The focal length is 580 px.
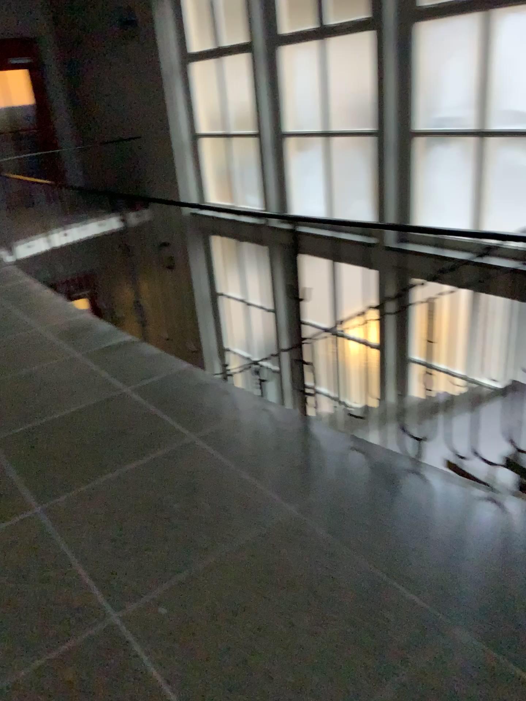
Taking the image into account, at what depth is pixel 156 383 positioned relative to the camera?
3.08 m

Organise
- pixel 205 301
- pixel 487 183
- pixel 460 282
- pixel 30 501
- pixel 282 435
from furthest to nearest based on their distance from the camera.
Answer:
1. pixel 487 183
2. pixel 205 301
3. pixel 282 435
4. pixel 30 501
5. pixel 460 282

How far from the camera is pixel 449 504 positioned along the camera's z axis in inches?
79.3

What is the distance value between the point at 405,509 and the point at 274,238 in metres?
1.18

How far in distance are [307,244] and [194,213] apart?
690mm

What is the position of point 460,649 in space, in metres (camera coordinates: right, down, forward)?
(0.51, 0.79, 1.51)

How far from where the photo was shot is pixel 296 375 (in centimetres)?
260

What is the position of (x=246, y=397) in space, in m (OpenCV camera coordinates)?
(-0.07, 0.27, 2.86)

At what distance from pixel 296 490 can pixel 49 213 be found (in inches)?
118

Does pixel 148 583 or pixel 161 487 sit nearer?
pixel 148 583

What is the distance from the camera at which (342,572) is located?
1.77 m

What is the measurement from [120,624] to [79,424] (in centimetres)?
125

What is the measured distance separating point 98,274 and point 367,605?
10.3ft

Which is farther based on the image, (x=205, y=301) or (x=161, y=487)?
(x=205, y=301)

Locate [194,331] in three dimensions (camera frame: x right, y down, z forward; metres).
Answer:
(-0.36, -0.06, 3.11)

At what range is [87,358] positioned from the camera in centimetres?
344

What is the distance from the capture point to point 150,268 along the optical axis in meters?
3.35

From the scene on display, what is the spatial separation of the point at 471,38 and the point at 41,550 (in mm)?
4209

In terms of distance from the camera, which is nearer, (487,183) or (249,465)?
(249,465)

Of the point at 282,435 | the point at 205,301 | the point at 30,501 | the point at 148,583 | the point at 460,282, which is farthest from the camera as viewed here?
the point at 205,301

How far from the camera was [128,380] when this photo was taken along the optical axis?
3135mm

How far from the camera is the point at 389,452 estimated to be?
236 cm

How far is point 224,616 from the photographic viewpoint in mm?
1660
